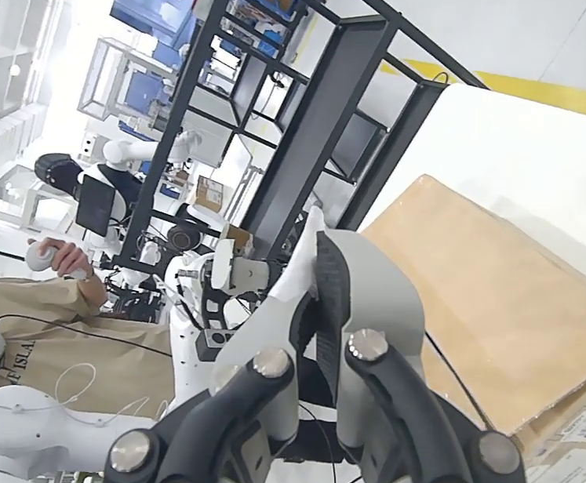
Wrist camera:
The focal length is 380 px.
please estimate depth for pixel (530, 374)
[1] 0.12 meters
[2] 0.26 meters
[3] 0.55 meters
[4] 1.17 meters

[2] 0.26 meters

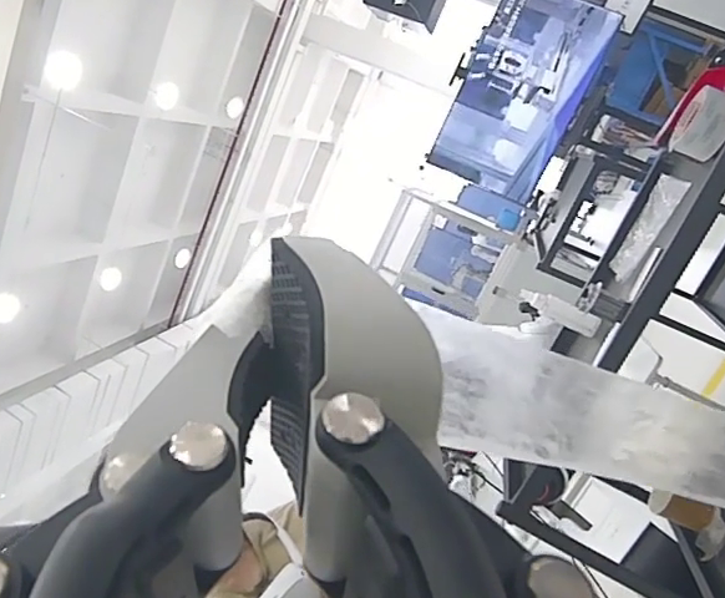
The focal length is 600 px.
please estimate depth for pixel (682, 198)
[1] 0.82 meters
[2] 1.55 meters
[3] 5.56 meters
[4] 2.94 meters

[1] 0.82 meters

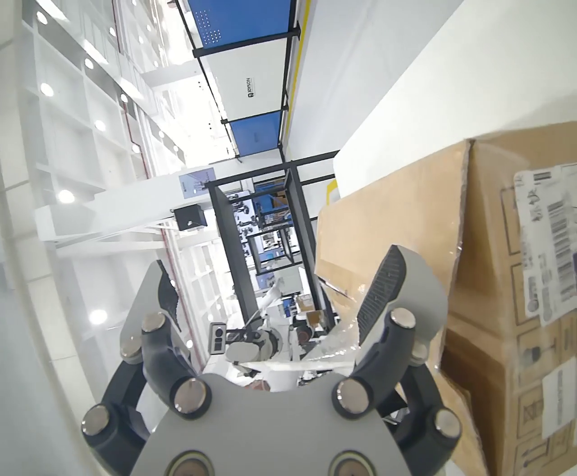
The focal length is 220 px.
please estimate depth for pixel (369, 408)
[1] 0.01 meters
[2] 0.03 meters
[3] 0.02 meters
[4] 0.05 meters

[4] 0.05 meters

